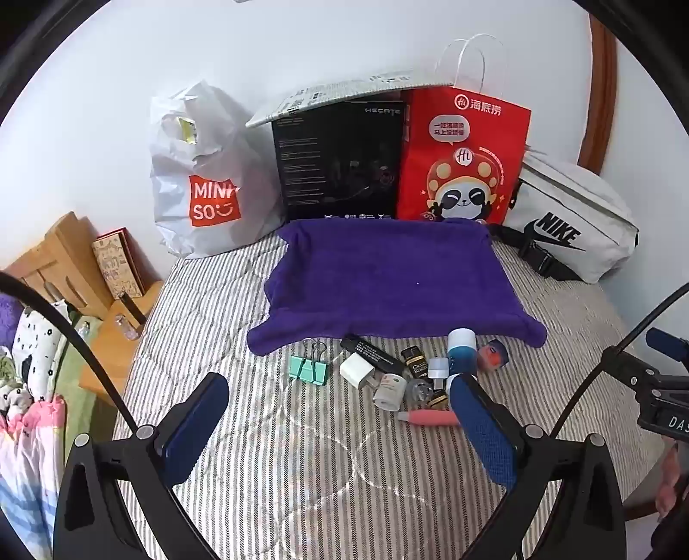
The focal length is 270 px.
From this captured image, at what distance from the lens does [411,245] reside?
43.3cm

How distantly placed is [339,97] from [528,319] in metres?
0.371

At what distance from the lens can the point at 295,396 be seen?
27.8 cm

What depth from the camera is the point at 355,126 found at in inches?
13.67

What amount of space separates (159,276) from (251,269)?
477 mm

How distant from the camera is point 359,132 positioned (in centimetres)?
35.6

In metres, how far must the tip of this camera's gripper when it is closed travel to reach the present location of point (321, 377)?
0.165

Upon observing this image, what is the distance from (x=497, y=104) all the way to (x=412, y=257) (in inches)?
12.48

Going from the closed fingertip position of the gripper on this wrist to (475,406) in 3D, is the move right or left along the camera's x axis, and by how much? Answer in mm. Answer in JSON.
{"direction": "right", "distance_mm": 51}

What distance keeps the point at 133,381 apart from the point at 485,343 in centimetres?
49.4

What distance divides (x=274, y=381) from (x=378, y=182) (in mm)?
356

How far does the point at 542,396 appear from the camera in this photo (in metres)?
0.250

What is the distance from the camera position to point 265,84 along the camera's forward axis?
0.361 meters

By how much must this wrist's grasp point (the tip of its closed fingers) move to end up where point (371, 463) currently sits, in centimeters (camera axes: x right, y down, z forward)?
(3.1, 12.8, 9.4)

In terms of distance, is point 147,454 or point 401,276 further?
point 401,276

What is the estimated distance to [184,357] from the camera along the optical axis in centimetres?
31.1

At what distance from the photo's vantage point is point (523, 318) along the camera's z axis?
287 millimetres

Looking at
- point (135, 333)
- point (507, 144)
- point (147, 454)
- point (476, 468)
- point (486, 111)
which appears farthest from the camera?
point (135, 333)

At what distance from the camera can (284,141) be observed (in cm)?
35.9

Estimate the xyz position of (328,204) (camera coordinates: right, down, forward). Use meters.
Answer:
(-0.022, -0.170, 0.454)

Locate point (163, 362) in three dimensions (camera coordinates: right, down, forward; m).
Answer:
(-0.249, 0.089, 0.304)

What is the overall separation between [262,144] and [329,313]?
31.5 centimetres

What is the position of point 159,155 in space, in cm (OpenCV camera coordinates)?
(-25.6, -20.4, 26.8)

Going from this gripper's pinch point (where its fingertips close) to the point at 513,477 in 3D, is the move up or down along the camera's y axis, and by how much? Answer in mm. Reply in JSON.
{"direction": "down", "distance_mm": 17}

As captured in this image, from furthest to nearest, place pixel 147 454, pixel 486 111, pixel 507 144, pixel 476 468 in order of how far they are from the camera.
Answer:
pixel 507 144, pixel 486 111, pixel 476 468, pixel 147 454

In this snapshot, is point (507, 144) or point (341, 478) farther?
point (507, 144)

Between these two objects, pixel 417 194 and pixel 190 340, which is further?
pixel 417 194
